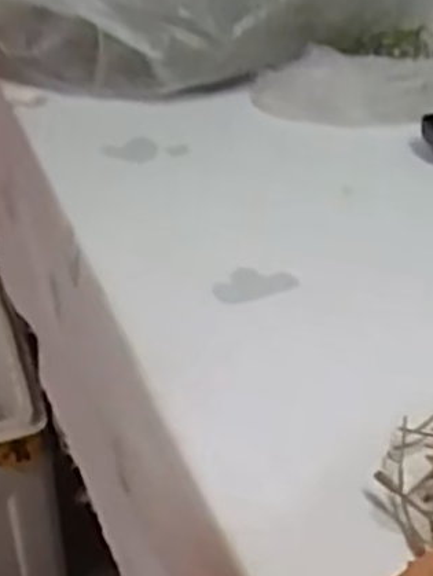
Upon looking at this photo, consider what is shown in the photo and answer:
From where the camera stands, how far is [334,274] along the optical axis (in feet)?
2.020

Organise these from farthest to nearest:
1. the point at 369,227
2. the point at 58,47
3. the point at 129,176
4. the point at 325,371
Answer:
the point at 58,47
the point at 129,176
the point at 369,227
the point at 325,371

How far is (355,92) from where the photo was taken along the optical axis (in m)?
0.789

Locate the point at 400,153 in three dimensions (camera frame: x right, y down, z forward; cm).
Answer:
(15.2, -11.1, 76.4)

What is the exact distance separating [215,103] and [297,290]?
292 millimetres

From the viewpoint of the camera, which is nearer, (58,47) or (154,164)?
(154,164)

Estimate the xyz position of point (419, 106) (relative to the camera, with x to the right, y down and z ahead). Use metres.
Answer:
(0.176, -0.157, 0.801)

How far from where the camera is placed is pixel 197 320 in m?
0.580

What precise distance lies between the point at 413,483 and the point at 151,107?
47.3 cm

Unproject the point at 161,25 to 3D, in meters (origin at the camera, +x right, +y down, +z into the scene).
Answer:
(-0.047, -0.227, 0.798)

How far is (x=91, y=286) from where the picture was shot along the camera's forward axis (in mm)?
627

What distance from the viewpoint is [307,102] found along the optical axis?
0.810 m

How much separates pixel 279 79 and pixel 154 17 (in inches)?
4.76

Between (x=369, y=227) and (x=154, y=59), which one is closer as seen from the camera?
(x=369, y=227)

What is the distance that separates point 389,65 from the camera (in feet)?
2.534

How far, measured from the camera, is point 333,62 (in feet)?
2.591

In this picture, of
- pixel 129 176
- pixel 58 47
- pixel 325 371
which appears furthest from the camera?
pixel 58 47

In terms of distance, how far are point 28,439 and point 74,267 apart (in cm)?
49.6

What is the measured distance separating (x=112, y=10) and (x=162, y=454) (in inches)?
17.92

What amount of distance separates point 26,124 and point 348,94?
0.280 metres

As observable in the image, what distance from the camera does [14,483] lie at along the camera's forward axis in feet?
3.675

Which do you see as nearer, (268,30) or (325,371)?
(325,371)

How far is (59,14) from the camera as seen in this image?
31.96 inches
